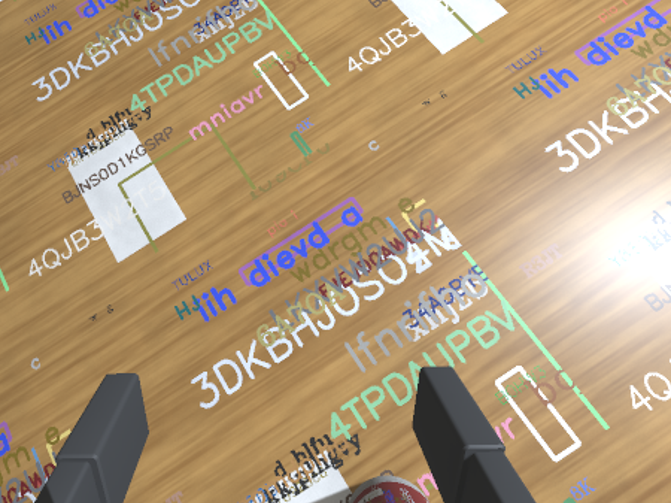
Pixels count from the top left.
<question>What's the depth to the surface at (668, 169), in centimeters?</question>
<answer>The surface at (668, 169) sits about 34.6cm away.</answer>
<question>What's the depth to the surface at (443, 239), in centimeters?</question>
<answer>The surface at (443, 239) sits about 32.9cm away.</answer>
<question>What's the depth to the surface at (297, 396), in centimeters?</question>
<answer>The surface at (297, 396) sits about 29.5cm away.</answer>
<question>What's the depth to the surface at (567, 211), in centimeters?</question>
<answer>The surface at (567, 211) sits about 33.6cm away.</answer>
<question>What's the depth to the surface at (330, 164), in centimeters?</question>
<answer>The surface at (330, 164) sits about 34.5cm away.</answer>
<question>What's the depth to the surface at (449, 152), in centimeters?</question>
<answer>The surface at (449, 152) sits about 34.9cm away.</answer>
